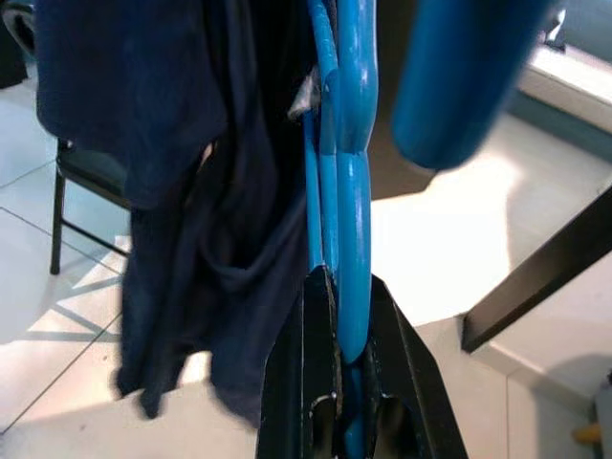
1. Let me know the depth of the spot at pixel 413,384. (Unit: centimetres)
7 centimetres
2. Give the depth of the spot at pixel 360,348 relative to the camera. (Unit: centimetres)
7 centimetres
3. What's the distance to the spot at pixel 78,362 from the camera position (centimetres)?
85 centimetres
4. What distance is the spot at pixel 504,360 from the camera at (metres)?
1.00 metres
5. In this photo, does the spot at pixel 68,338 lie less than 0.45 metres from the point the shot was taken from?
no
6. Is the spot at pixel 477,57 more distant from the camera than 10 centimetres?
no
